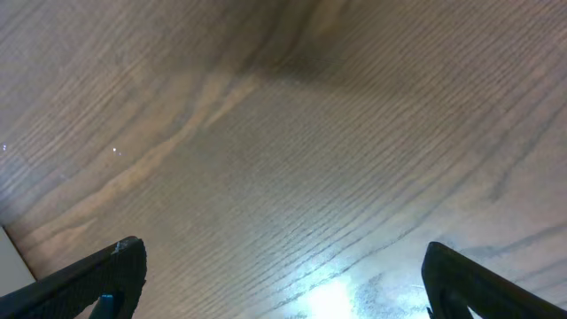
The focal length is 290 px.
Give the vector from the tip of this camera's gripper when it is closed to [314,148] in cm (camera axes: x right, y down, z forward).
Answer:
(2.8, -4.3, 13.7)

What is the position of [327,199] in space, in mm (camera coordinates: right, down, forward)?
(38, 34, 233)

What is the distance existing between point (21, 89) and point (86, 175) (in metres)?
0.107

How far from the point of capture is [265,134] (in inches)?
9.40

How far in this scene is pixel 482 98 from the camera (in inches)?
8.18

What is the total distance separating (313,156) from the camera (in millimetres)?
233

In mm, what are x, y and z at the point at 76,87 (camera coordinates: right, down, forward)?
(-192, -66, 267)

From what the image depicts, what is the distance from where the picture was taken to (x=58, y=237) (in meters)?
0.282

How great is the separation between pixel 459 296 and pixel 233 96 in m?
0.207

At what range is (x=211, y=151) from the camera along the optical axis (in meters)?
0.248

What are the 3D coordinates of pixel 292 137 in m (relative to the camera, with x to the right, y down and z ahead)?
(0.010, -0.017, 0.235)

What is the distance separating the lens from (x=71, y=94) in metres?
0.268

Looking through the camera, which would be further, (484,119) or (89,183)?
(89,183)

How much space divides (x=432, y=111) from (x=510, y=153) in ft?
0.206

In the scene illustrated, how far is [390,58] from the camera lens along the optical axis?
21.7cm

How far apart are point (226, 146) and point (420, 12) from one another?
0.182 m

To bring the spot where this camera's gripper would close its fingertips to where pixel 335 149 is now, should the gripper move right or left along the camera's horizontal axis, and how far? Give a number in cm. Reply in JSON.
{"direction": "right", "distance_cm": 4.4}

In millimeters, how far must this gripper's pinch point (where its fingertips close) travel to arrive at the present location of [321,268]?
158

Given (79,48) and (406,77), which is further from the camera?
(79,48)

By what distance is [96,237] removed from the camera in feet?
0.902

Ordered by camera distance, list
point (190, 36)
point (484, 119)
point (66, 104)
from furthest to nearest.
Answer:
point (66, 104), point (190, 36), point (484, 119)

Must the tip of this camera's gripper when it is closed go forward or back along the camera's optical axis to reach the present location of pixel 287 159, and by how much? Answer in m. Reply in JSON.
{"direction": "forward", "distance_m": 0.142}

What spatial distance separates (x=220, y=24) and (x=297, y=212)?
0.169 metres

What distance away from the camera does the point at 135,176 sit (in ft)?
0.863

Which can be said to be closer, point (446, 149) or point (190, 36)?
point (446, 149)

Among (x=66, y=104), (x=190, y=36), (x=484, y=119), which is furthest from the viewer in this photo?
(x=66, y=104)
